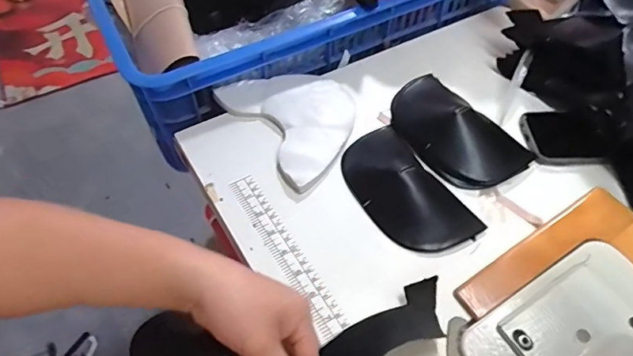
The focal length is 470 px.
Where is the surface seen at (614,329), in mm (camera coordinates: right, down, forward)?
(244, 124, 380)

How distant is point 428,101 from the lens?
526 mm

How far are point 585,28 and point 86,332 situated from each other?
115.2 cm

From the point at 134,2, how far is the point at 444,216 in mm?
516

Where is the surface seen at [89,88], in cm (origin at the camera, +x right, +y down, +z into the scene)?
(-78.4, -31.0, 162.5)

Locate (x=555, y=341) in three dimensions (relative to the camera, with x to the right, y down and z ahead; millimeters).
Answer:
(196, 134, 381)

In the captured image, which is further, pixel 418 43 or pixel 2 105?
pixel 2 105

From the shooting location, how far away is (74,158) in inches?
68.24

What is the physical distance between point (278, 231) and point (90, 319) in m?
0.86

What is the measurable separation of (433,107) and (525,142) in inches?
4.61

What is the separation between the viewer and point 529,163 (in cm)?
51.0

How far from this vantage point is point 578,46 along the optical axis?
51.5 cm

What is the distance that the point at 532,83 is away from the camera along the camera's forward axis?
1.889 feet

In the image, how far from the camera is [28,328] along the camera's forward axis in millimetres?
1080

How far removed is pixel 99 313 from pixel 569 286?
1.04m

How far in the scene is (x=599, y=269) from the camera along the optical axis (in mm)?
414

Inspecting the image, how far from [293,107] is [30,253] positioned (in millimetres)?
314

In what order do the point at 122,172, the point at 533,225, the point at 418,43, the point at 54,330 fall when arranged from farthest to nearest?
the point at 122,172, the point at 54,330, the point at 418,43, the point at 533,225

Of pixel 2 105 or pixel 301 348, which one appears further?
pixel 2 105

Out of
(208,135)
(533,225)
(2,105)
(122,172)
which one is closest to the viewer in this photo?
(533,225)

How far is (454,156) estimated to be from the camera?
49.9cm

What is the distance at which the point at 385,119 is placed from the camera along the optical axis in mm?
563

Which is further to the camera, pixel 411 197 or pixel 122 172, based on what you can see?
pixel 122 172
